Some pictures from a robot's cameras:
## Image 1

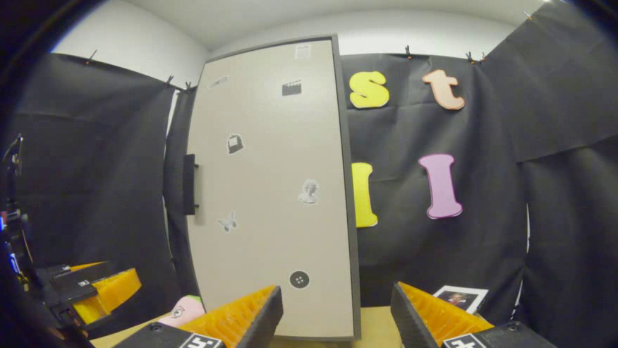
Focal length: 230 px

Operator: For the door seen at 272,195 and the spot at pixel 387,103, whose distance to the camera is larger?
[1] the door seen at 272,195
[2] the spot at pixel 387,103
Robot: 2
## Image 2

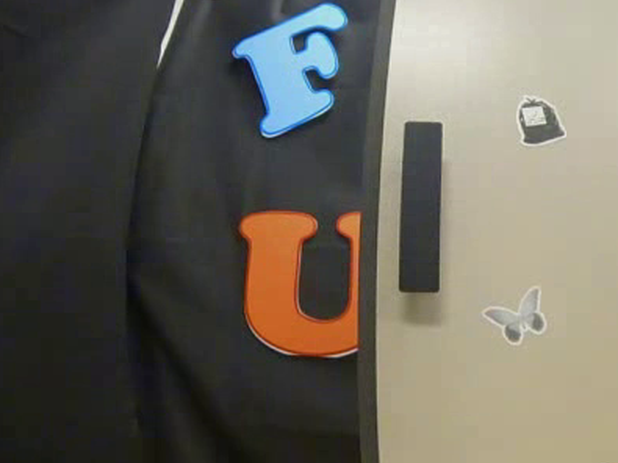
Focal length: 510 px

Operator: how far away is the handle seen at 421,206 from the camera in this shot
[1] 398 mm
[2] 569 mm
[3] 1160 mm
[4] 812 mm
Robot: 1
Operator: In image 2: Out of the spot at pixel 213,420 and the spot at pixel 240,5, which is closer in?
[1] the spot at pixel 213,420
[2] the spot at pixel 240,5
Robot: 1
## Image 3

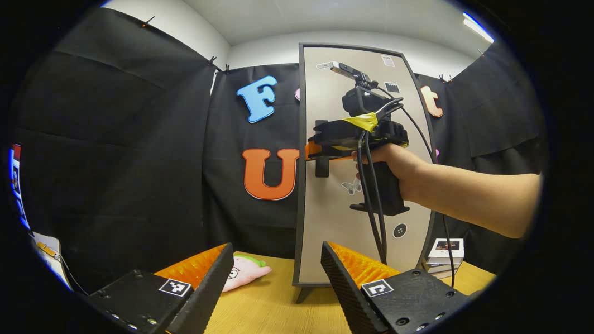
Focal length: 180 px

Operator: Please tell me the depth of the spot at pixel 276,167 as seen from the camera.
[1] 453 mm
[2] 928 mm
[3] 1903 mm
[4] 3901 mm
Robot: 2
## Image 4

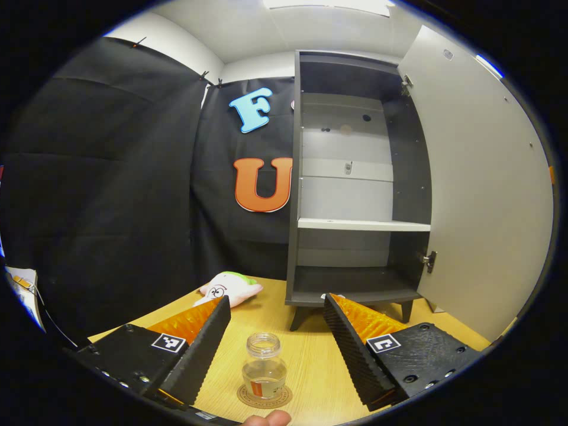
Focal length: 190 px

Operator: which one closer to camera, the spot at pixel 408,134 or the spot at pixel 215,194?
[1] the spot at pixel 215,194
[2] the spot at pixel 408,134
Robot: 2
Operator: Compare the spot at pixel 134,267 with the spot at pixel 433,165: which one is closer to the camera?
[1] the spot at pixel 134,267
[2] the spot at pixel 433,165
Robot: 2
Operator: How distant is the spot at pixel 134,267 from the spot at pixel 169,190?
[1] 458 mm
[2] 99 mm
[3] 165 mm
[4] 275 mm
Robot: 1
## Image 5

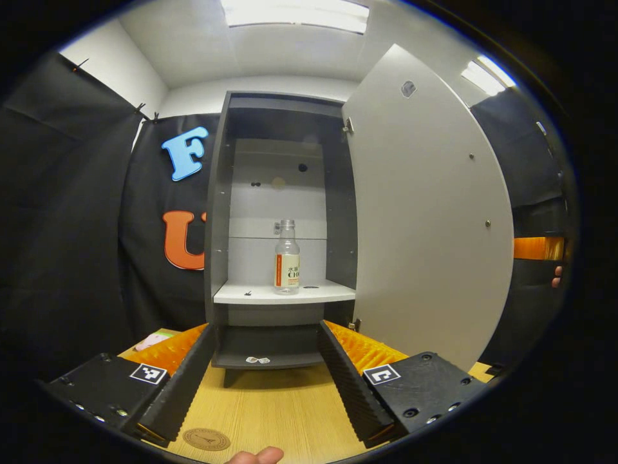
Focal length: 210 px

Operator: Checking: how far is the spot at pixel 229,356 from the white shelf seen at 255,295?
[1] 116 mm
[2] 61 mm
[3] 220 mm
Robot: 3
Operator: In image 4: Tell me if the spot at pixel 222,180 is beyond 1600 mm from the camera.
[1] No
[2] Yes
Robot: 1
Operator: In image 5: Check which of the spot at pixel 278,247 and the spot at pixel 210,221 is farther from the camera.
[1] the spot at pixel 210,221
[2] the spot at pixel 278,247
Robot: 2
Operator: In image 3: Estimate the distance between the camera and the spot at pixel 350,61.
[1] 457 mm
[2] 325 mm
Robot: 1
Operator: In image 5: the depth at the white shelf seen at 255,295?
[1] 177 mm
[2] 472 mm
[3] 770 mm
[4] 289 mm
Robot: 2
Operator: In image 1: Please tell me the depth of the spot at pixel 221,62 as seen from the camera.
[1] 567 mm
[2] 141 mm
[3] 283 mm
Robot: 1
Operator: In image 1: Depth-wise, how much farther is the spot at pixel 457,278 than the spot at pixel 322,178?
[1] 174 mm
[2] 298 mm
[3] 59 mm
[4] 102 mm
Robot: 2
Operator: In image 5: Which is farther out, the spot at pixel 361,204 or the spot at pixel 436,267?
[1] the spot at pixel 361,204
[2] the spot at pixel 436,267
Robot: 1
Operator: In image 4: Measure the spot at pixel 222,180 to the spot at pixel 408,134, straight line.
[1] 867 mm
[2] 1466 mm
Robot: 1
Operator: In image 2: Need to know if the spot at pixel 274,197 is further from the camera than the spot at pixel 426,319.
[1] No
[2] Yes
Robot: 2
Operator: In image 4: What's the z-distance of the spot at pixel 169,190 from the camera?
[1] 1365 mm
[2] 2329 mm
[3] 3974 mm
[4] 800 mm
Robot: 4
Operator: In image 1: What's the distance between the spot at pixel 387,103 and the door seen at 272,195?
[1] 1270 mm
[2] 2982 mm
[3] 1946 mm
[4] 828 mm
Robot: 4
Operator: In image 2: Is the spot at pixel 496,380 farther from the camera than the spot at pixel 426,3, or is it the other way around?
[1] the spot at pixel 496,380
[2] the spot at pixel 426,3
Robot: 2
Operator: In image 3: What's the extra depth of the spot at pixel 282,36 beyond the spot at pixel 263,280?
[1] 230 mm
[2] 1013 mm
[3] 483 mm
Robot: 2
